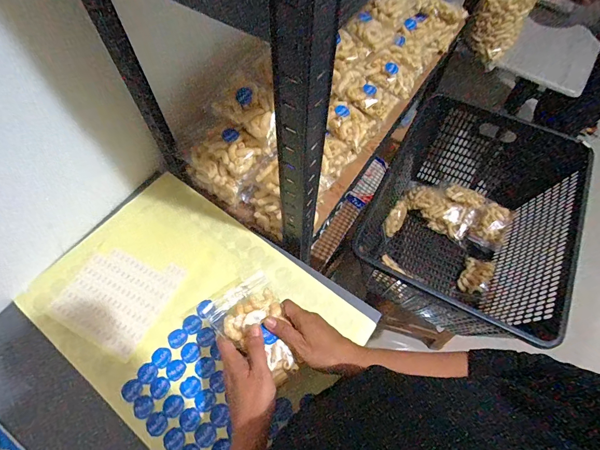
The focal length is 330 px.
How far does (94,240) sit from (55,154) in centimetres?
16.1

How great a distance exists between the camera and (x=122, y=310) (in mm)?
518

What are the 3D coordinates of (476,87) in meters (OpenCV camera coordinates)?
(0.526, -0.411, 0.997)

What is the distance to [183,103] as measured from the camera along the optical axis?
0.549 m

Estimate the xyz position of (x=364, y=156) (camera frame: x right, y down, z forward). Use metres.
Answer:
(0.134, -0.143, 0.694)

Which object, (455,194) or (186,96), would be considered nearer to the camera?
(186,96)

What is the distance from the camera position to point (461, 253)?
95.7 cm

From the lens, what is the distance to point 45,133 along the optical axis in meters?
0.453

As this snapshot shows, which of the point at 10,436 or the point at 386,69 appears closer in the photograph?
the point at 10,436

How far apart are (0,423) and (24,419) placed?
29 mm

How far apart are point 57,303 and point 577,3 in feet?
5.162

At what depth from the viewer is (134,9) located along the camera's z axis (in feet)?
1.551

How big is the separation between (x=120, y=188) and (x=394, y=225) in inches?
27.88

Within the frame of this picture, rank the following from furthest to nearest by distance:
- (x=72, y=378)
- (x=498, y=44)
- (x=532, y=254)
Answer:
1. (x=498, y=44)
2. (x=532, y=254)
3. (x=72, y=378)

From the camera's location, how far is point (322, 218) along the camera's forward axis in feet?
2.096

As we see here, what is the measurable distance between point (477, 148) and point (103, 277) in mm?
961

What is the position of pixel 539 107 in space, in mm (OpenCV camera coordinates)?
(922, -452, 1286)

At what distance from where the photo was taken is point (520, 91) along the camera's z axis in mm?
1036

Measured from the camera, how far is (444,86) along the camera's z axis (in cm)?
101.0

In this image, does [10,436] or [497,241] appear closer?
[10,436]

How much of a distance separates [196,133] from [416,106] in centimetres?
70.1

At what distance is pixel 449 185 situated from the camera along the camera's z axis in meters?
1.034

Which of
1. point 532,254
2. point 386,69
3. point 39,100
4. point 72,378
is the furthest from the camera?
point 532,254
